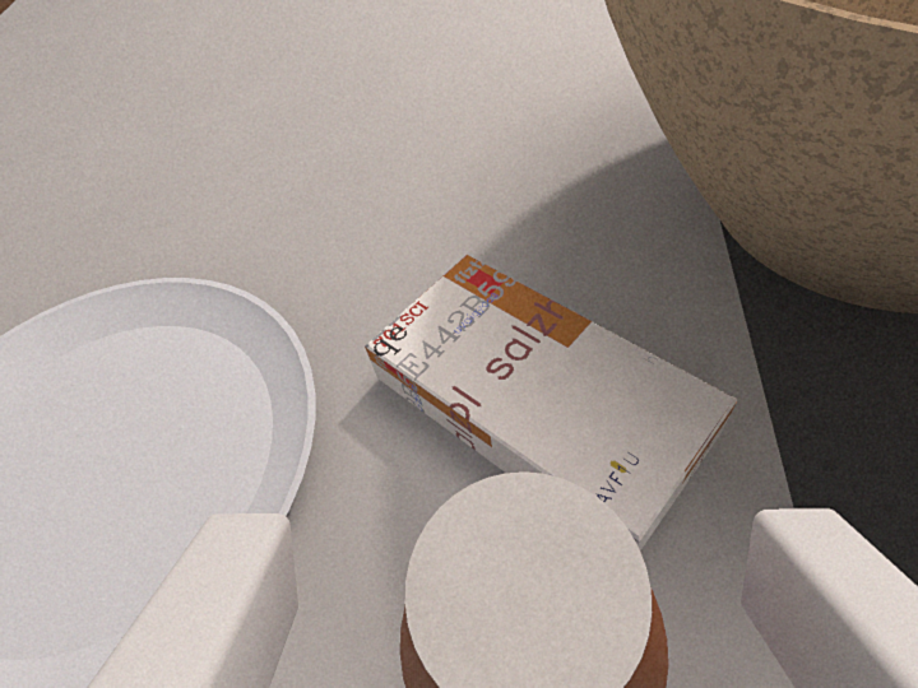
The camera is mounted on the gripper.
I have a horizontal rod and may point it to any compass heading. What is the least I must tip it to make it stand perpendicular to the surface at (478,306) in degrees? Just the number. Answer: 90
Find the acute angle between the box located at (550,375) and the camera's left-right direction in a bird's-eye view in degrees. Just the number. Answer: 41
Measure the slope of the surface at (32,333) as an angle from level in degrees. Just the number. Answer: 34
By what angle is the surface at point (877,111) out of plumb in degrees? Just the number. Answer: 15
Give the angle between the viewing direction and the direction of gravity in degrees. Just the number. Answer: 38
